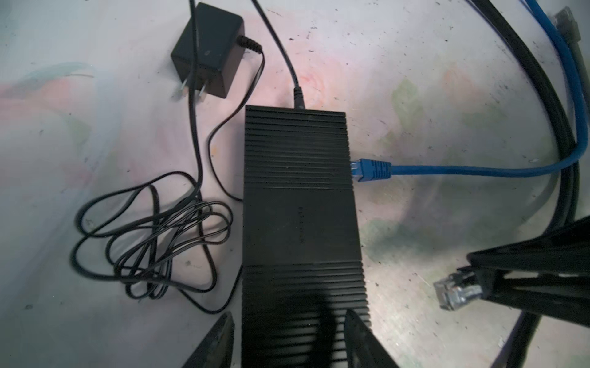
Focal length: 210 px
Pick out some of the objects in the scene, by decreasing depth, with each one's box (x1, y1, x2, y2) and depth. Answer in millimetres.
1. thin black cable: [252, 0, 305, 109]; 146 mm
2. blue ethernet cable: [351, 0, 588, 182]; 139 mm
3. black power adapter: [171, 2, 245, 98]; 138 mm
4. thin black cable: [69, 0, 242, 314]; 121 mm
5. black network switch: [242, 106, 369, 367]; 108 mm

